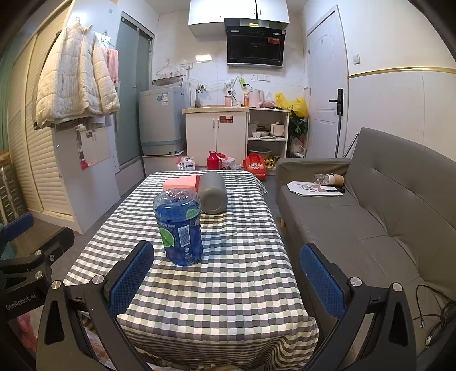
If the camera's axes are x right, y down, z forward, what are the coordinates of the grey cylinder relative to the camera, in centimeters? (-3.3, 0.9, 38.0)
Camera-frame coordinates of the cup (x right, y down, z forward), in centimeters? (-6.6, 4.8, 22.8)
